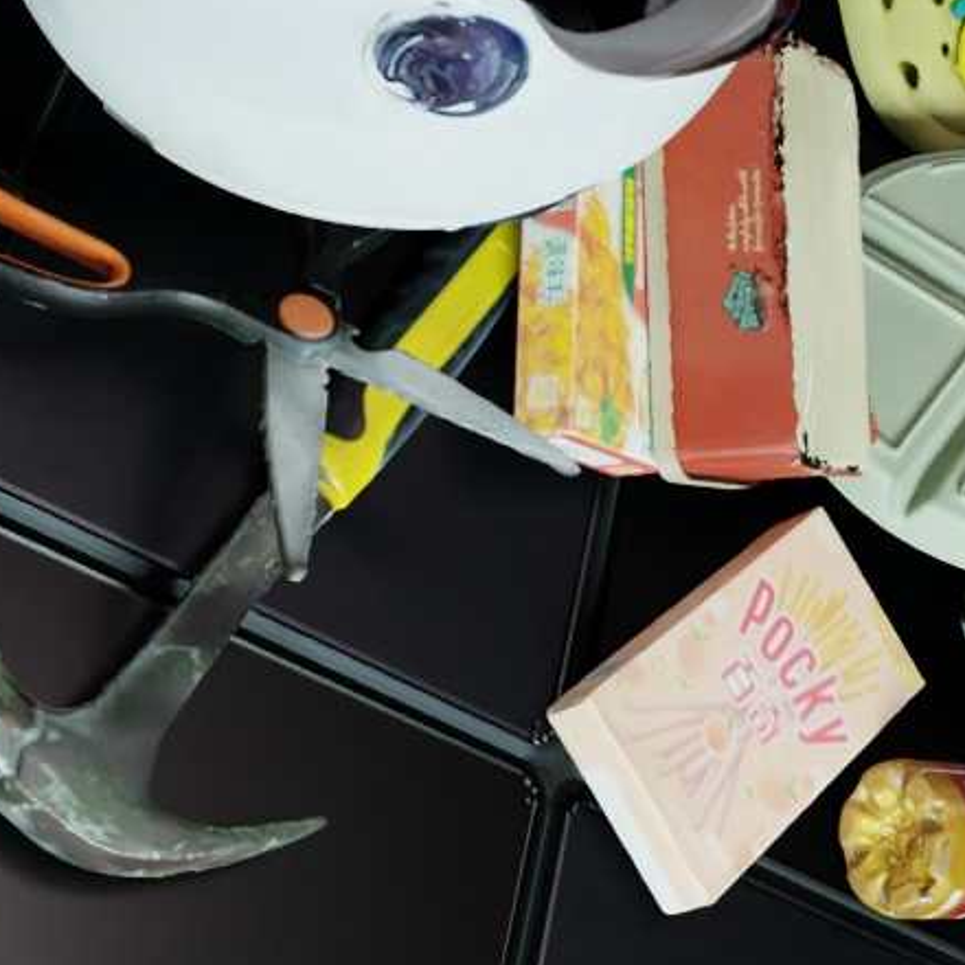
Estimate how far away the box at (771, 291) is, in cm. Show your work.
Endpoints: (751, 52), (768, 480)
Actual span ≈ 16.8 cm
Span in pixels = √((768 - 751)² + (480 - 52)²) = 428 px
Focal length ≈ 2010 px
Distance from the camera = focal length · actual span / span in pixels = 2010 · 16.8 / 428 = 78.9 cm
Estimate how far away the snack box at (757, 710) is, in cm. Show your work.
Endpoints: (609, 822), (880, 602)
Actual span ≈ 13.1 cm
Span in pixels = √((880 - 609)² + (822 - 602)²) = 349 px
Distance from the camera = focal length · actual span / span in pixels = 2010 · 13.1 / 349 = 75.4 cm
